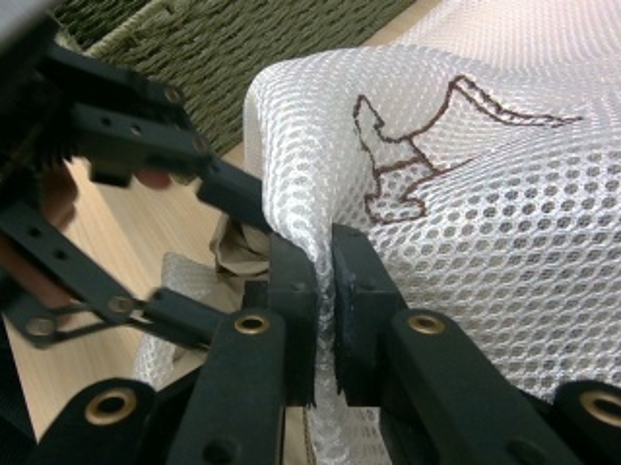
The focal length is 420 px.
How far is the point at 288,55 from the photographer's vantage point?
0.293m

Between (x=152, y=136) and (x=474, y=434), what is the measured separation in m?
0.137

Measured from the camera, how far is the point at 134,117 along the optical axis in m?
0.158

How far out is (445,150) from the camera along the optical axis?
0.535 feet

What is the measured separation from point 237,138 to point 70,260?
20.6 centimetres

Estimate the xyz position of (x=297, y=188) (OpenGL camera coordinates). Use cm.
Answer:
(-0.3, 1.1, -10.3)

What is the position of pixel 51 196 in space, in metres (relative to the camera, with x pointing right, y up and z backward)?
(-0.098, 0.014, -0.151)

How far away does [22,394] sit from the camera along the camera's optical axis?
28.0 cm

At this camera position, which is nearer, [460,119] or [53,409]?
[460,119]

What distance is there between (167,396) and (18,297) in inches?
3.08

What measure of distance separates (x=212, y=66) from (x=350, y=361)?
232 millimetres

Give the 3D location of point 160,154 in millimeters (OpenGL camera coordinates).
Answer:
(-56, 29, -153)

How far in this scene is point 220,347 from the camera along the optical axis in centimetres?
6.5

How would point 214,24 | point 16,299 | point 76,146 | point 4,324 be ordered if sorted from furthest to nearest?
point 4,324 > point 214,24 > point 76,146 > point 16,299

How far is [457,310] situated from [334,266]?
0.153 feet

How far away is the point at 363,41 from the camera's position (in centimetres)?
33.1

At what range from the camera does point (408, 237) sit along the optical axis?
117 mm

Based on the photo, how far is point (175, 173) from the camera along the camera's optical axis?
0.163 meters

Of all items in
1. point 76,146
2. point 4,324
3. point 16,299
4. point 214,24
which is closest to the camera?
point 16,299

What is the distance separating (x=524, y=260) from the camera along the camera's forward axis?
0.373ft

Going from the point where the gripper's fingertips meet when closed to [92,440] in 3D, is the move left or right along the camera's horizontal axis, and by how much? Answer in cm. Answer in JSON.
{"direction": "left", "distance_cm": 2.7}

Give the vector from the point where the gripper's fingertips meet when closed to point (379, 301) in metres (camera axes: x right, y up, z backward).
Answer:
(0.013, -0.004, 0.035)

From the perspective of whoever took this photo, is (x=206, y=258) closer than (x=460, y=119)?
No

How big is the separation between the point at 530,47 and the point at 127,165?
25.2cm

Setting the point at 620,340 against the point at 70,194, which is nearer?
the point at 620,340

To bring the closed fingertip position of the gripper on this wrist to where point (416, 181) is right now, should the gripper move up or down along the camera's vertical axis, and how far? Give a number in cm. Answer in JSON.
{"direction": "up", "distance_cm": 2.6}

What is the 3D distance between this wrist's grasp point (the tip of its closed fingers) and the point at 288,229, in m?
0.018
